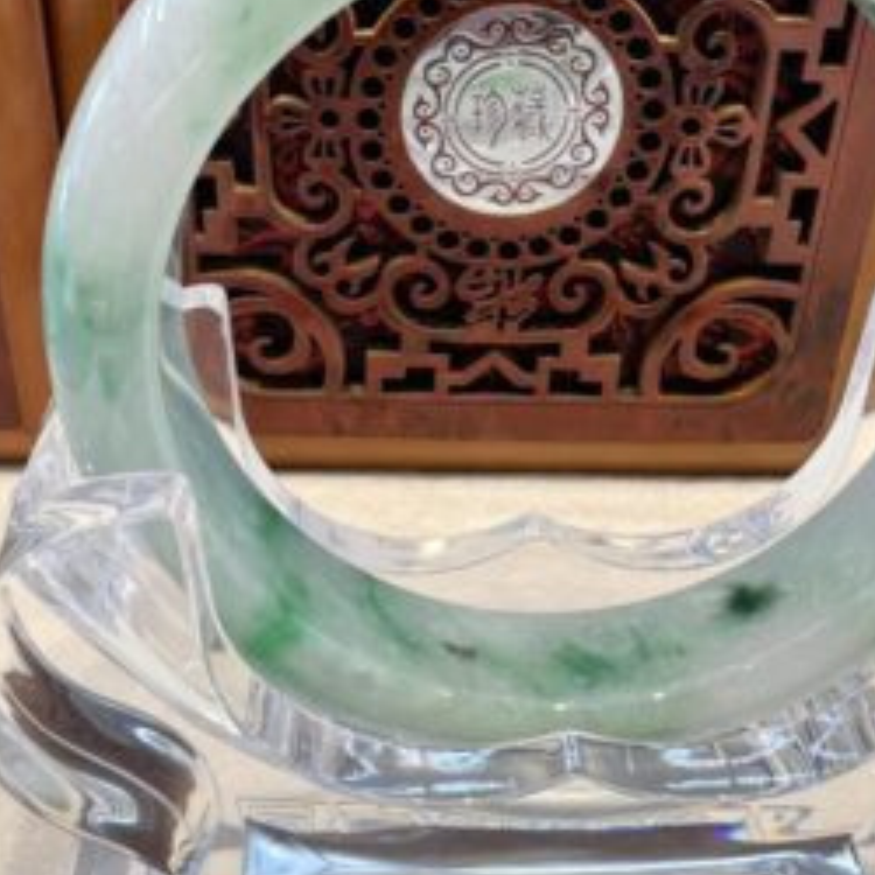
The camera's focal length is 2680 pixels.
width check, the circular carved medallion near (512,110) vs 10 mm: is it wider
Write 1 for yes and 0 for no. 1
